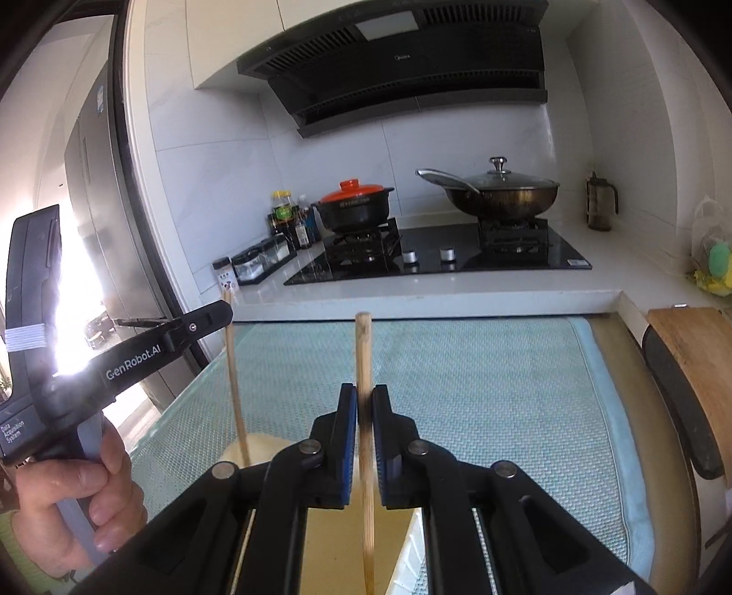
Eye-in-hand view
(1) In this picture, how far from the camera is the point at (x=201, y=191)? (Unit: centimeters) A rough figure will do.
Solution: The camera is 71 centimeters from the point at (x=201, y=191).
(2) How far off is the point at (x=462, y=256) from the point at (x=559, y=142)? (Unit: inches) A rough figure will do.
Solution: Roughly 25 inches.
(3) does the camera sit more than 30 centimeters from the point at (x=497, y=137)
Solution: yes
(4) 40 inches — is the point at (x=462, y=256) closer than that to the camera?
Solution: yes
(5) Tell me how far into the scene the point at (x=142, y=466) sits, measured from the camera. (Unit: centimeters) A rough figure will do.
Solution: Depth: 32 centimeters.
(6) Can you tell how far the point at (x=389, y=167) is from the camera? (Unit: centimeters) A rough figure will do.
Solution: Its depth is about 93 centimeters.
